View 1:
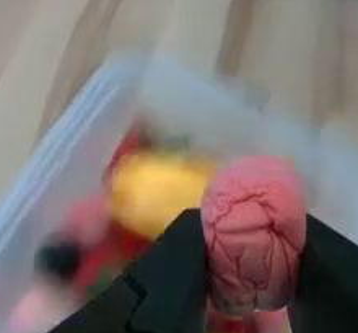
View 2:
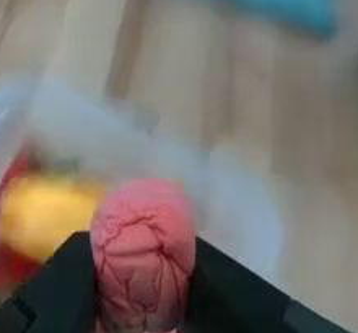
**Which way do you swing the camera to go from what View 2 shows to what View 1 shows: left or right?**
left

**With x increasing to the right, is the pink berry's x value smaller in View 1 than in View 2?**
no

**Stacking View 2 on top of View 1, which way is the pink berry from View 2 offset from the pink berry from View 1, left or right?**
left

